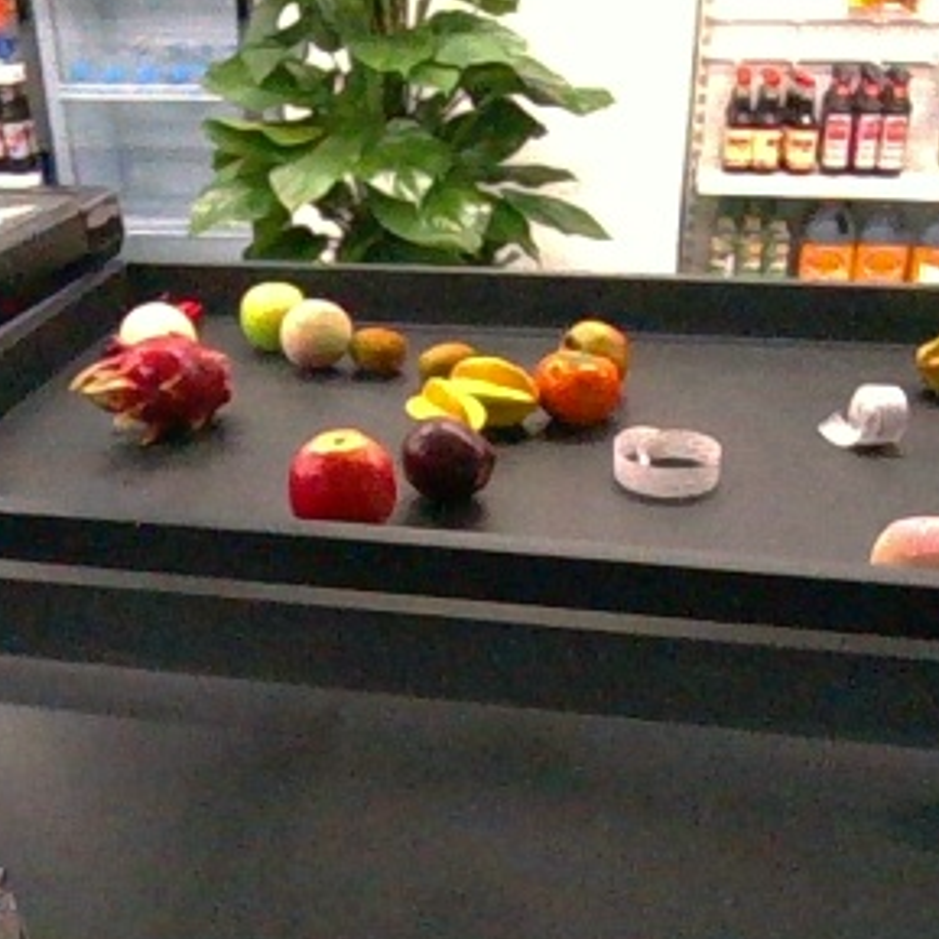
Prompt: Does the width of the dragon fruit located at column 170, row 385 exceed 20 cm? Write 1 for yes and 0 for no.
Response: 0

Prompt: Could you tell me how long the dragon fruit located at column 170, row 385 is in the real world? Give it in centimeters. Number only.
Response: 13.4

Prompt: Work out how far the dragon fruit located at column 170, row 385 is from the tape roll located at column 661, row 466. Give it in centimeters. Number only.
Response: 47.9

